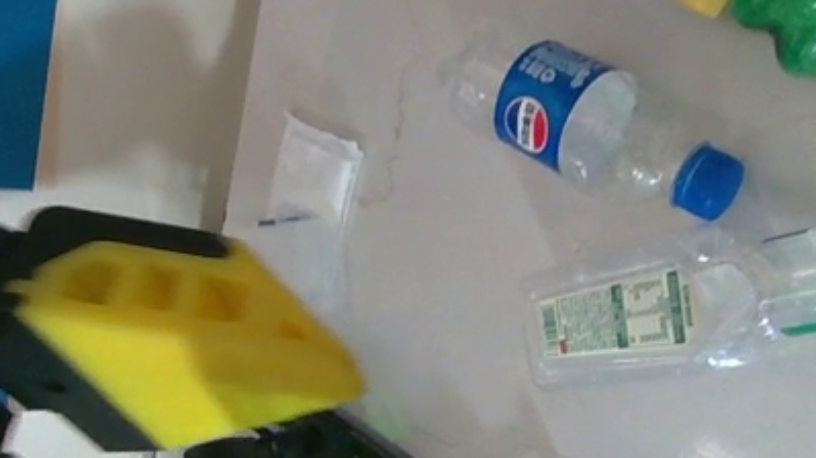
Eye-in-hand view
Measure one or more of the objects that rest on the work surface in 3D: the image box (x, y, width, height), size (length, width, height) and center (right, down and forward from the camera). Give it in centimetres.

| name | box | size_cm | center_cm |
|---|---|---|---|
| clear plastic bottle | [442, 25, 302, 196] | [14.9, 5.2, 6.0] | [8.9, -5.1, 37.1] |

